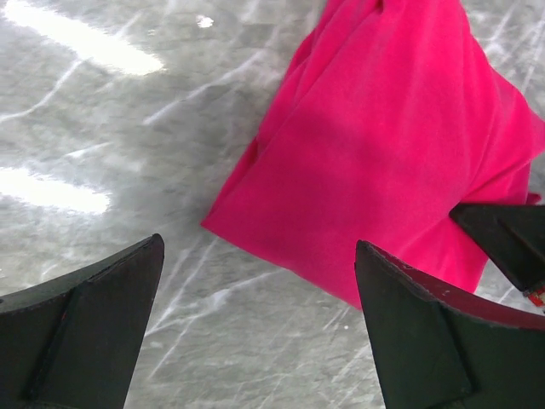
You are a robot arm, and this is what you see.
I want to know how far the spot at pixel 92,325 is from the camera. [centimeters] Around 9.2 cm.
Of the spot at pixel 433,304 and the spot at pixel 347,256, which sits deeper in the scene? The spot at pixel 347,256.
camera to the spot at pixel 469,239 distance pls
[centimeters] Around 26.9 cm.
depth of the spot at pixel 270,300 relative to the spot at pixel 49,127, how much more
[centimeters] Around 7.9 cm.
What's the distance from my viewpoint to the spot at pixel 38,313? [centimeters] Around 7.1 cm.
